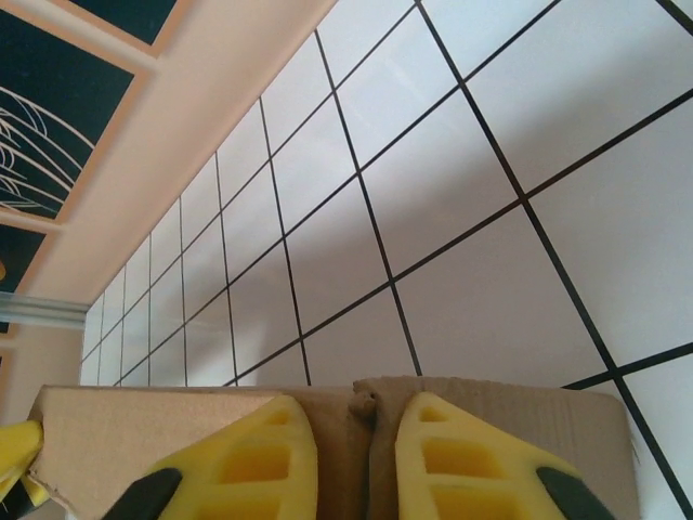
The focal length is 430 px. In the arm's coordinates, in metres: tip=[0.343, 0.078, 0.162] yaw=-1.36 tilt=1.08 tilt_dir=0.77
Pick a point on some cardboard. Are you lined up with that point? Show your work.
Cardboard: at (580, 427)
Spot straight below the gripper: (591, 424)
Gap right in the picture ≈ 0.017 m (as if seen from straight overhead; perspective puts the point's pixel left of the landing spot)
Gap up in the picture ≈ -0.002 m
Picture right, in the arm's axes = (cos(yaw), sin(yaw)) = (cos(-1.36), sin(-1.36)) = (0.209, -0.978)
Picture up, in the arm's axes = (-sin(yaw), cos(yaw)) = (0.978, 0.209)
Move = gap right * picture right + gap up * picture up = 0.017 * (0.209, -0.978) + (-0.002) * (0.978, 0.209) = (0.002, -0.017) m
Target = tip + move = (0.343, 0.078) + (0.002, -0.017) = (0.345, 0.061) m
Length of the move = sqrt(0.002^2 + (-0.017)^2) = 0.017 m
Lined up (within 0.02 m)? 0.017 < 0.02, so yes
